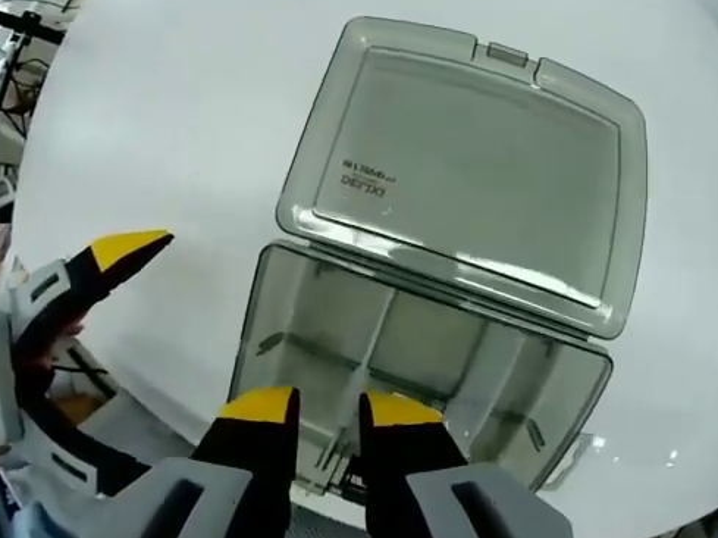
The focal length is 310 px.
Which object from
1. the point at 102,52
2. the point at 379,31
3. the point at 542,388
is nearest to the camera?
the point at 379,31

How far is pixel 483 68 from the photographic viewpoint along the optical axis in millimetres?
114

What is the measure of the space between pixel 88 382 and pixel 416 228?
1.95 m

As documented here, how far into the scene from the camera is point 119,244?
13.1cm

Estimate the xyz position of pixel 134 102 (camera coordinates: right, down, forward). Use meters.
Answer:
(-0.198, -0.148, 0.194)

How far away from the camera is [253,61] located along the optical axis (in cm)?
16.5

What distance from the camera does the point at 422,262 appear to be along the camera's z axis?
121mm

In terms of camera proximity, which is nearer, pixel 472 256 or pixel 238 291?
pixel 472 256

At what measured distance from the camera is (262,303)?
131 millimetres

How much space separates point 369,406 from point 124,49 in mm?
392

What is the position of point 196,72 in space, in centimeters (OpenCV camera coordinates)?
(-12.0, -14.8, 17.6)

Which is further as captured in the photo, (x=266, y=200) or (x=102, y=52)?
(x=102, y=52)

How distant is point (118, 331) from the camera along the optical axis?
21.5cm

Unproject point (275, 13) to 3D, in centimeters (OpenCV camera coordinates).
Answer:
(-5.5, -18.0, 15.9)

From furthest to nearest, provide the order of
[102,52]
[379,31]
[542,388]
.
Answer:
[102,52] > [542,388] > [379,31]

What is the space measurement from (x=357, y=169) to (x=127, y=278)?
14.4cm

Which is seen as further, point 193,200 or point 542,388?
point 193,200

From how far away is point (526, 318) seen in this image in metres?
0.10

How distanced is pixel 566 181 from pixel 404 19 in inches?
5.18

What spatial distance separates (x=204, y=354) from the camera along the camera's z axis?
19.0 cm

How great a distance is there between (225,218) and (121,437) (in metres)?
0.23

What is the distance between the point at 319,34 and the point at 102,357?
0.35 m

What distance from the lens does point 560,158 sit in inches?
4.43
